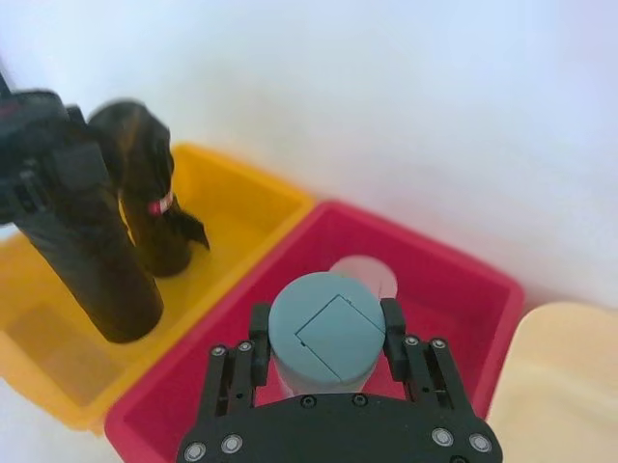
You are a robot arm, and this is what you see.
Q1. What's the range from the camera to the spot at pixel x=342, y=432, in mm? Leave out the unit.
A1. 98

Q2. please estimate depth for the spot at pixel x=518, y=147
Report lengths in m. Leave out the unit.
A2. 0.244

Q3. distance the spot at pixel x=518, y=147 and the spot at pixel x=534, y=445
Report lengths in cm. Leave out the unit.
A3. 21.0

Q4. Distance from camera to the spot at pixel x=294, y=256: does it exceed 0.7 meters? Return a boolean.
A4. False

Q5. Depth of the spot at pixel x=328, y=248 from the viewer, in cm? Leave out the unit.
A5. 36.5

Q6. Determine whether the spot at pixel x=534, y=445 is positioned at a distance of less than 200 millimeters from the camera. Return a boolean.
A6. False

